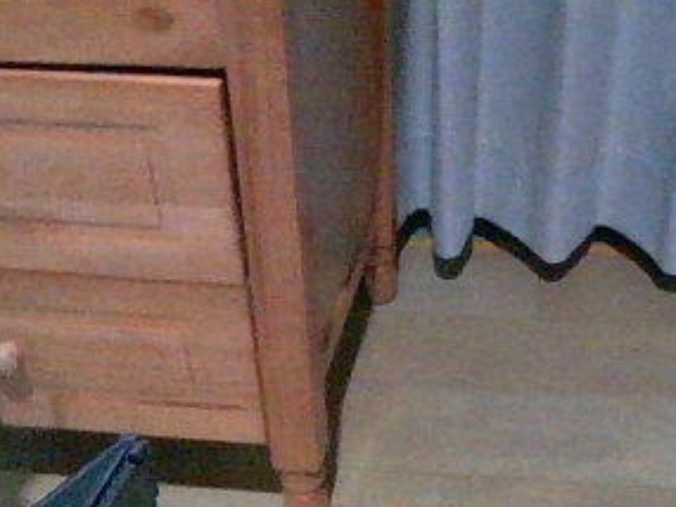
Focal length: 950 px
1. hey which is further back, the surface at (330, 384) or the nightstand at (292, 157)
Use a full sentence.
In this photo, of the surface at (330, 384) and the nightstand at (292, 157), the more distant one is the surface at (330, 384).
2. Estimate how far from the lens the surface at (309, 418) is. No need to be exact. Use a full sentence.
The surface at (309, 418) appears at a camera distance of 699 millimeters.
